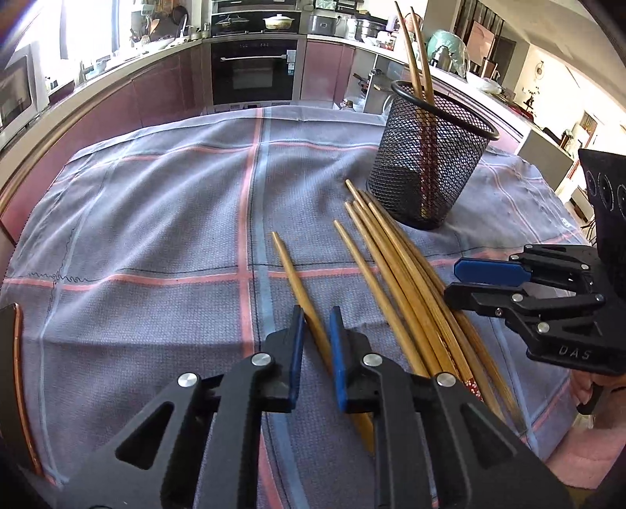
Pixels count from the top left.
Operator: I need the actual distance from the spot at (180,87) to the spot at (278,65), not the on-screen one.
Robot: 38.5 in
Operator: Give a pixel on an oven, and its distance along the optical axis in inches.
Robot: (254,74), 66.5 in
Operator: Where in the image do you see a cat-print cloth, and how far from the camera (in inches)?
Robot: Can't see any cat-print cloth
